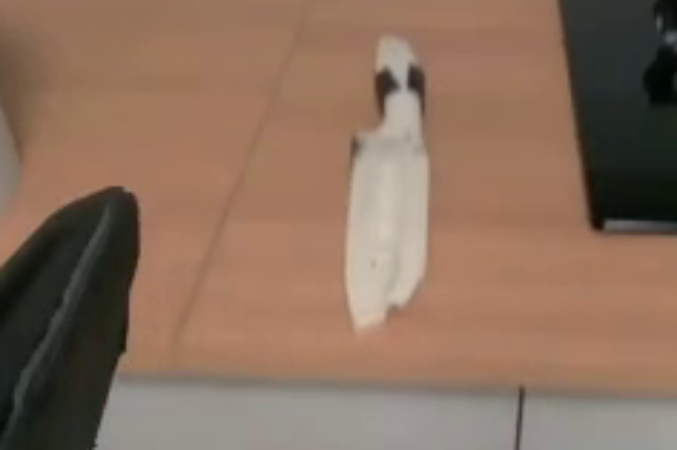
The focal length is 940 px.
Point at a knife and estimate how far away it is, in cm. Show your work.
Position in the image: (388, 190)
Opposite edges: (351, 181), (428, 183)
Size in pixels = sqrt((428 - 351)^2 + (183 - 181)^2) = 77 px
Actual size: about 4.3 cm
Distance = focal length * actual size / size in pixels = 940 * 4.3 / 77 = 52.5 cm
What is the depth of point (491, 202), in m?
0.524
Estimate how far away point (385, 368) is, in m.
0.433
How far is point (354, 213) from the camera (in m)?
0.498
